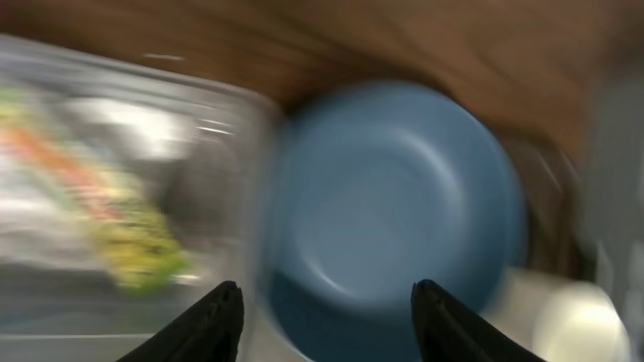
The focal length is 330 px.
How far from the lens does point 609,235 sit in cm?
30.3

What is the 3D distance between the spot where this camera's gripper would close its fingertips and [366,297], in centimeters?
18.8

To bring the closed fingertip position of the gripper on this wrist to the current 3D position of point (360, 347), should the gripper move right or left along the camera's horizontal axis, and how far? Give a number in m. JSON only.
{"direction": "right", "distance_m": 0.028}

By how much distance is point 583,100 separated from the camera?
1.078 ft

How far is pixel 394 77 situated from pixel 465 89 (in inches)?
2.78

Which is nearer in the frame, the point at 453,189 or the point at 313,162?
the point at 313,162

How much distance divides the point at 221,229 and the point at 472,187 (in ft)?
0.656

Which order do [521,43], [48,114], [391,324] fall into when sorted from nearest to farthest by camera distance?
1. [48,114]
2. [391,324]
3. [521,43]

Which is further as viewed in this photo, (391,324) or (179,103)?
(391,324)

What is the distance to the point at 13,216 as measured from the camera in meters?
0.201

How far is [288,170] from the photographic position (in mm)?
224

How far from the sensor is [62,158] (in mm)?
179

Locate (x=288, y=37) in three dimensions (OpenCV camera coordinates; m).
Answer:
(-0.028, -0.110, 0.248)

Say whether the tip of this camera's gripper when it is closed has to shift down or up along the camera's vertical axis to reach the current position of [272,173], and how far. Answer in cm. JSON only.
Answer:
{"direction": "up", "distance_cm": 3.9}

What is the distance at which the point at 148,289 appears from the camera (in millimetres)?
198

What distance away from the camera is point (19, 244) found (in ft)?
0.671

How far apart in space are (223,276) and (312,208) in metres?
0.082

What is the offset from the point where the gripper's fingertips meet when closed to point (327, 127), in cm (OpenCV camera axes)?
(0.3, -7.1, 12.9)

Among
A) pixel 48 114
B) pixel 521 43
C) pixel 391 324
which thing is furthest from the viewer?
pixel 521 43

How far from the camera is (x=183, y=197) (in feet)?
0.753

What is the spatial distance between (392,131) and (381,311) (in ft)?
0.485

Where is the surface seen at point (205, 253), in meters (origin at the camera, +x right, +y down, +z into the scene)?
(-0.086, 0.052, 0.236)

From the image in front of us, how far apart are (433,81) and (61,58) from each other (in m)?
0.275

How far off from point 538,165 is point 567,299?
137 millimetres

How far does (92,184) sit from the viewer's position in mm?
182

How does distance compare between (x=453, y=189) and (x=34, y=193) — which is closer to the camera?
(x=34, y=193)

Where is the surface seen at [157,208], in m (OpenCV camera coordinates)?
(-0.116, 0.019, 0.225)
